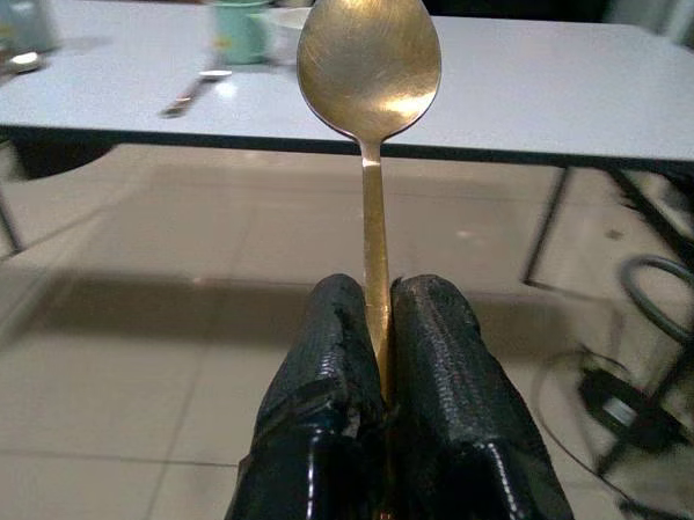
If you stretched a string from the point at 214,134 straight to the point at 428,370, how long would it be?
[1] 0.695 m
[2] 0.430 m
2
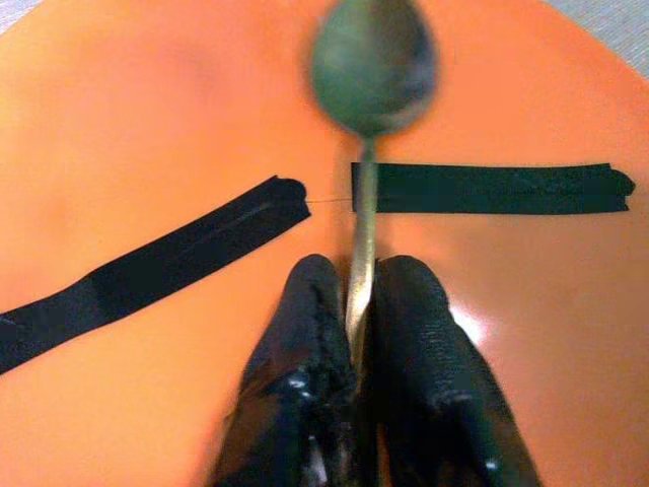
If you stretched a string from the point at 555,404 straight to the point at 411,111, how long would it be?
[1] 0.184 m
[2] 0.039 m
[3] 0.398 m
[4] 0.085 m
4
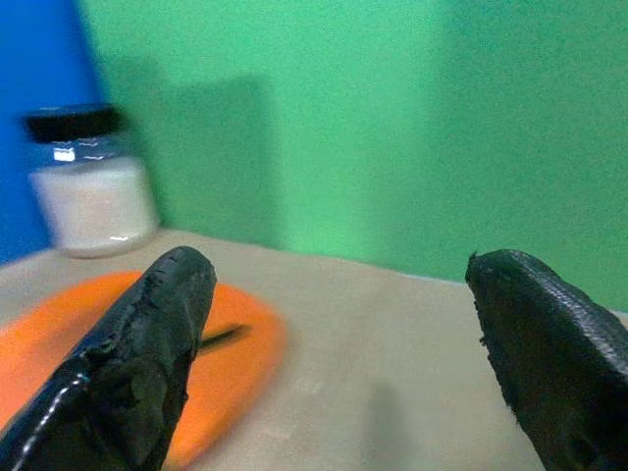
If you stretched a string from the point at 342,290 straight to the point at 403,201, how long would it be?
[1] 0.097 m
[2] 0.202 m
1
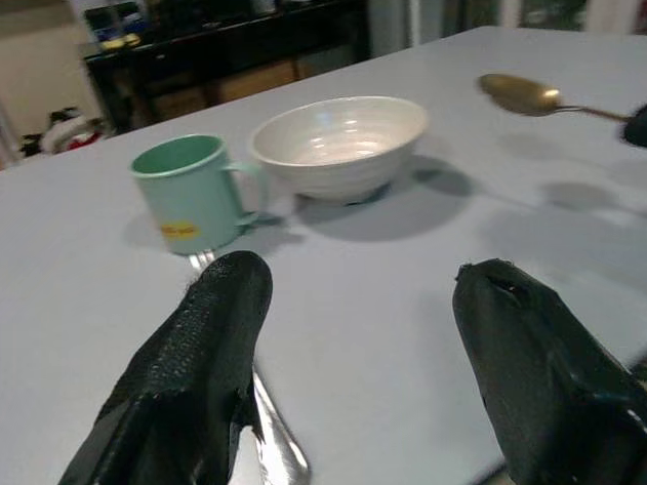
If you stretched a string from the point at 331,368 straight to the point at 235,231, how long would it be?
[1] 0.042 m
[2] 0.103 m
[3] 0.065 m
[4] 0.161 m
4
